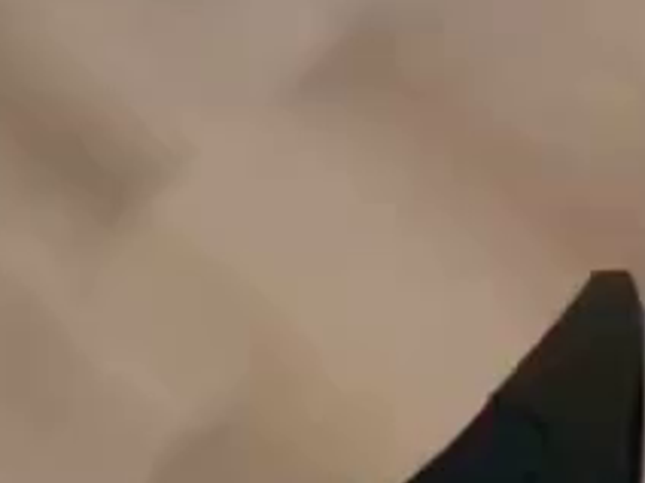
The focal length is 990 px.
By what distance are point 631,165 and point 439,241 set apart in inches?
2.24

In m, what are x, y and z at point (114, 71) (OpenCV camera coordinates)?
(-0.059, -0.050, 0.306)

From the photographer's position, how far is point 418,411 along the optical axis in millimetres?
283

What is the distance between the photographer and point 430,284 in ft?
0.900

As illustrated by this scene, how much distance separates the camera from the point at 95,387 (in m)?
0.328

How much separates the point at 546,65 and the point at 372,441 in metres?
0.118

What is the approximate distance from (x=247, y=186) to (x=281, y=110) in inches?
0.96

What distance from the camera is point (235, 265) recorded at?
300 millimetres

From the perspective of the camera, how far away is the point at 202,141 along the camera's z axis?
0.298m

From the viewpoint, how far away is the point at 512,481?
62 mm

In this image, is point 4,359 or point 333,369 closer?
point 333,369

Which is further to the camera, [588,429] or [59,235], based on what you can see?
[59,235]

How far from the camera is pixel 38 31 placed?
31.5 centimetres

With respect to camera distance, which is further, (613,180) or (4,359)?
(4,359)

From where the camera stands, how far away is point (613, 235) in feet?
0.819

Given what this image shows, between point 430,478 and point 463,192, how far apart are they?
0.205 metres

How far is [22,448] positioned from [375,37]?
0.175 meters

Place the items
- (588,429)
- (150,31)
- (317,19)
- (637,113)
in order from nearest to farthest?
(588,429), (637,113), (317,19), (150,31)

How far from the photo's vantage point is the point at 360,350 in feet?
0.943

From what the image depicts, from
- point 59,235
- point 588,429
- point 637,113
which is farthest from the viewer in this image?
point 59,235

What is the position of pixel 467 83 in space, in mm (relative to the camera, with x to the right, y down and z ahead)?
(38, -42, 260)

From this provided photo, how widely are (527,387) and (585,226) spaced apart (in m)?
0.185

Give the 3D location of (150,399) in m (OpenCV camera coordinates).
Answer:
(-0.049, 0.046, 0.321)
